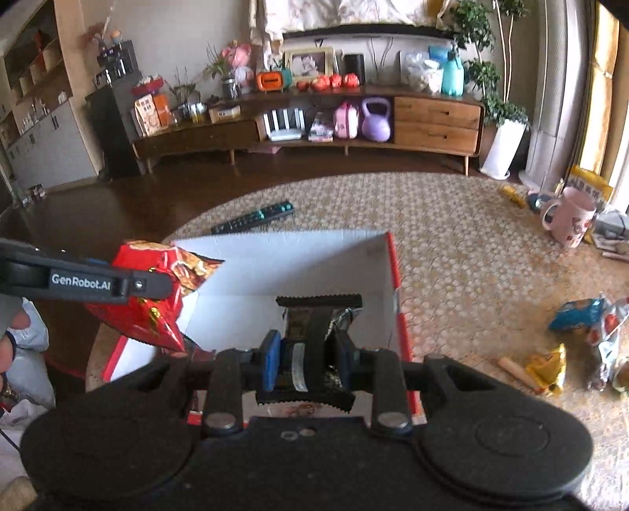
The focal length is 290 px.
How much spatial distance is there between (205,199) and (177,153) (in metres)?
0.651

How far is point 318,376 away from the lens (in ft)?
0.391

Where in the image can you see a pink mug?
(569, 218)

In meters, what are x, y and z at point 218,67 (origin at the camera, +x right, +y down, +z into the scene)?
(-0.629, -1.414, 1.639)

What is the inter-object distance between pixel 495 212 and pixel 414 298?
1.014ft

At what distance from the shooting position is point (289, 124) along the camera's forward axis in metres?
1.828

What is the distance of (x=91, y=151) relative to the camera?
7.239ft

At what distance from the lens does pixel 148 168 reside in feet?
7.237

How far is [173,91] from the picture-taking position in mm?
1911

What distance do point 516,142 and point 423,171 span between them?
0.661 meters

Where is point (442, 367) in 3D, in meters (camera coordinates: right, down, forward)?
(0.041, 0.030, 0.079)

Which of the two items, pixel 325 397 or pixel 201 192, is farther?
pixel 201 192

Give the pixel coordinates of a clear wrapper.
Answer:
(606, 342)

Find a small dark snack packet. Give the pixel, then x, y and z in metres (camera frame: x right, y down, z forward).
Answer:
(314, 310), at (0.003, 0.021, 0.148)

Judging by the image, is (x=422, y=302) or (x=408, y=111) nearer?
(x=422, y=302)

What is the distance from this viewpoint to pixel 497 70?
1166 millimetres

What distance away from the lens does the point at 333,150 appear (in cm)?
192.9

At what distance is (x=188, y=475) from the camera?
1.53 inches

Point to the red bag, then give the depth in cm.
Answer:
[156, 322], 19.6 cm

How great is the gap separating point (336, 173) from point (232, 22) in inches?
53.76

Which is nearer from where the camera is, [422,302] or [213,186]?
[422,302]

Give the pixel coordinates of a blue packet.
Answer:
(578, 312)
